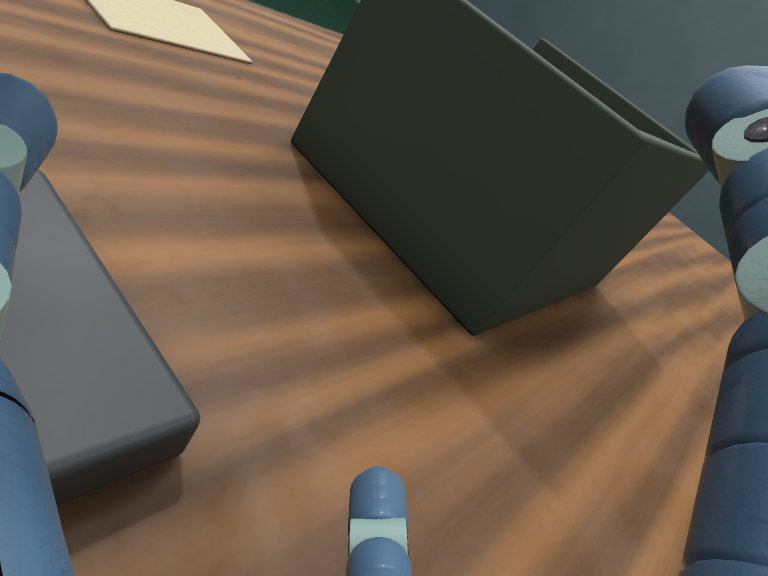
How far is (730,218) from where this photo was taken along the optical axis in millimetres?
85

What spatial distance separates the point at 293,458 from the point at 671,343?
49.8 centimetres

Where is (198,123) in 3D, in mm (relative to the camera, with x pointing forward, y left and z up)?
(394, 131, 117)

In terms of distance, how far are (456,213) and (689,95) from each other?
17.153 ft

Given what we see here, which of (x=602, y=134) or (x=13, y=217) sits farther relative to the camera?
(x=602, y=134)

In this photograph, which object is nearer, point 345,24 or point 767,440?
point 767,440

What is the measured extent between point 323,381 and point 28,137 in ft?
0.613

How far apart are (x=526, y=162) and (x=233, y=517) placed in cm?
25.2

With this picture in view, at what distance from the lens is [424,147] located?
377 mm

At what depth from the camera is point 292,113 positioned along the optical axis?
19.81 inches

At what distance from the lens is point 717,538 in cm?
5.3

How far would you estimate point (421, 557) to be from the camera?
8.77 inches

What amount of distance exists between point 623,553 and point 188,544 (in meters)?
0.226

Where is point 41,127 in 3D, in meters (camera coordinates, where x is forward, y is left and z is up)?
(0.104, 0.064, 0.030)

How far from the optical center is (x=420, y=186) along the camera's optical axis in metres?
0.382

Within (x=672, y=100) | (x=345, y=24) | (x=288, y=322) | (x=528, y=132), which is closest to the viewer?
(x=288, y=322)

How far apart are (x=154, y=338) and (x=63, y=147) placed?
136 millimetres

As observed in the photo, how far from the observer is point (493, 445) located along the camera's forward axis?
0.301m

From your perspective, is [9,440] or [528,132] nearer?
[9,440]

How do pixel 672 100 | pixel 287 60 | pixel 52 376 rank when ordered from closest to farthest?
pixel 52 376 < pixel 287 60 < pixel 672 100

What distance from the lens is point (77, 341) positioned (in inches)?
7.21

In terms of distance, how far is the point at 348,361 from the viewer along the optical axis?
289mm

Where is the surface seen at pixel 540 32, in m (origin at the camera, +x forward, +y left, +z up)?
(5.343, -1.503, 2.453)
